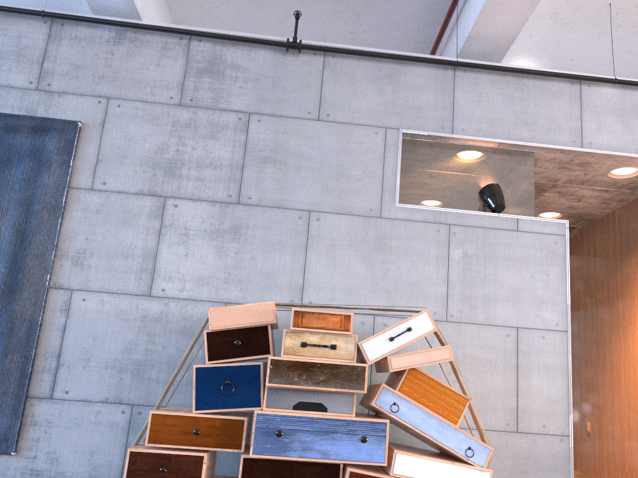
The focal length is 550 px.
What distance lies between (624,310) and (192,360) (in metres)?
3.90

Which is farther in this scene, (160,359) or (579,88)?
(579,88)

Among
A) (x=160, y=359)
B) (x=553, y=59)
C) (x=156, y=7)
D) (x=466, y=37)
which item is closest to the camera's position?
(x=160, y=359)

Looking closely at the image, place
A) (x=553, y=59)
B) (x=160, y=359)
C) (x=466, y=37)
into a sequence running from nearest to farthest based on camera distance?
(x=160, y=359)
(x=466, y=37)
(x=553, y=59)

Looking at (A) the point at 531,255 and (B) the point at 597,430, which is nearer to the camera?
(A) the point at 531,255

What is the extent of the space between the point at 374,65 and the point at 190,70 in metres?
1.36

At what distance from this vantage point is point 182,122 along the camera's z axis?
395cm

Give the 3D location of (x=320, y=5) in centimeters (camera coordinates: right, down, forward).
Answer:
(-19, -209, 469)

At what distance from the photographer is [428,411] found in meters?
2.93

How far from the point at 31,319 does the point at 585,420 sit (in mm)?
5078

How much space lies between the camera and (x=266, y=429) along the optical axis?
2.83 meters

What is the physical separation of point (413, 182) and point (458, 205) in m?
0.37

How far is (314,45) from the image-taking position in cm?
406

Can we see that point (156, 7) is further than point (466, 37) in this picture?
Yes

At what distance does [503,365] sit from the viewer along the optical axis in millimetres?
3756

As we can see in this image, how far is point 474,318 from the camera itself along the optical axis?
381cm

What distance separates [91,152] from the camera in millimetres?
3843

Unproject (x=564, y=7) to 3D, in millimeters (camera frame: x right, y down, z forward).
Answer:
(1803, -1982, 4491)

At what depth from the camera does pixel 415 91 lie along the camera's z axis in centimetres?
416

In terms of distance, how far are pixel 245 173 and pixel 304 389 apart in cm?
168

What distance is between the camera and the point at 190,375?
3.57 meters

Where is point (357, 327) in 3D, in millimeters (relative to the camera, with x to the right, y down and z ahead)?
(105, 518, 3729)

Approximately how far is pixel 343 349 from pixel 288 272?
99cm
